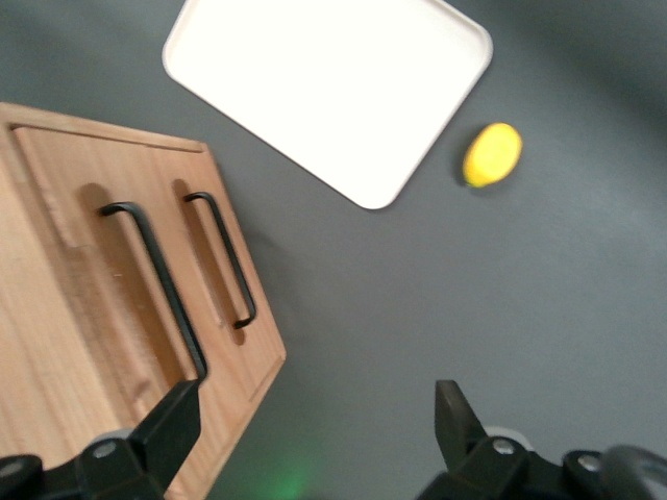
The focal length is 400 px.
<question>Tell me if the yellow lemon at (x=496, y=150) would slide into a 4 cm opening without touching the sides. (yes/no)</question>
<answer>No</answer>
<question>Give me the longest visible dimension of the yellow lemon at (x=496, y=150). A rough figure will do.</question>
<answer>Approx. 9 cm</answer>
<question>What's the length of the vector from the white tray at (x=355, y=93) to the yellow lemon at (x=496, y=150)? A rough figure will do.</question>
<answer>Approx. 20 cm</answer>
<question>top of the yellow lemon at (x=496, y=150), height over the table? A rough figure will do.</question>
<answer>Approx. 4 cm</answer>
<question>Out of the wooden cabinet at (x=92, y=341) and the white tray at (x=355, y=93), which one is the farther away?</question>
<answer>The white tray</answer>
